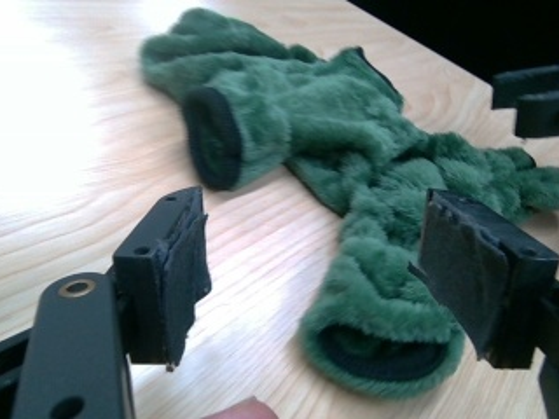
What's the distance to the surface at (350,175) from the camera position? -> 20.1 centimeters
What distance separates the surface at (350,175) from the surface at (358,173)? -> 0.5 centimeters
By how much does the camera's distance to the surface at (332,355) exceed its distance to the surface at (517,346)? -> 6.4 centimeters
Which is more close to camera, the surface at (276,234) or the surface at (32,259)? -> The surface at (32,259)
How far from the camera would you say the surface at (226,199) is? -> 18.6 centimeters
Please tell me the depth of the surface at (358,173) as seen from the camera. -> 20.0 centimeters
